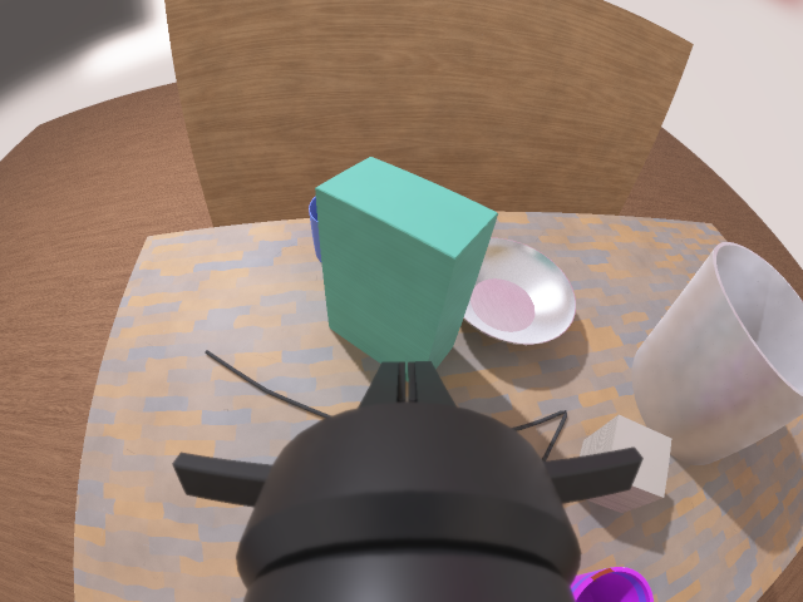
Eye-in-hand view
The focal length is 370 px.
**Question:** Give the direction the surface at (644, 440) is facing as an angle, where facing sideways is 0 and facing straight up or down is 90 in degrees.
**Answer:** 90

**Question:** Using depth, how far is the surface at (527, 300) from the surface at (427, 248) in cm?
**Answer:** 24

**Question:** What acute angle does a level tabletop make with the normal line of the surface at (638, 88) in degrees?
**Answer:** 0

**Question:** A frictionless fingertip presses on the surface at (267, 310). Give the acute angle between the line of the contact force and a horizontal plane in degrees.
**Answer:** 90

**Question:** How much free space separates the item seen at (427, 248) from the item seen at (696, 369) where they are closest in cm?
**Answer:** 22

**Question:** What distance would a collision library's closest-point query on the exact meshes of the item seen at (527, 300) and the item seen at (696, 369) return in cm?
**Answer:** 10

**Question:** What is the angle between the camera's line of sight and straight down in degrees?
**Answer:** 40

